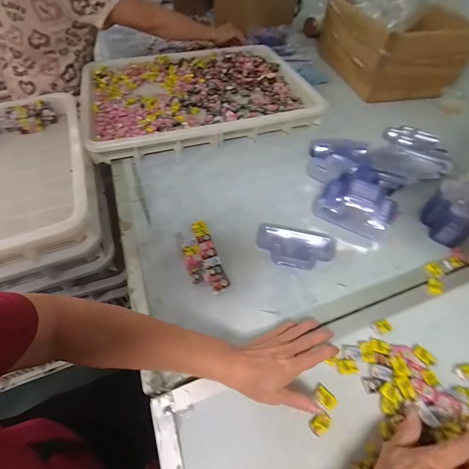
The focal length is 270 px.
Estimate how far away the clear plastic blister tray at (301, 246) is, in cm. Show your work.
Opposite edges: (255, 239), (335, 254)
Actual span ≈ 14.9 cm
Span in the image = √((335 − 255)² + (254 − 239)²) = 81 px
Depth = focal length × actual span / span in the image = 270 × 14.9 / 81 = 49.7 cm
